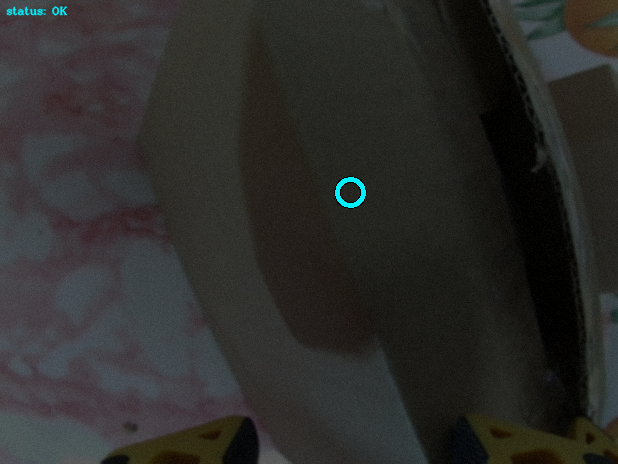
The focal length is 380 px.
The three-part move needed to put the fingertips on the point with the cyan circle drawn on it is 0.005 metres to the right, 0.057 metres up and 0.014 metres forward.
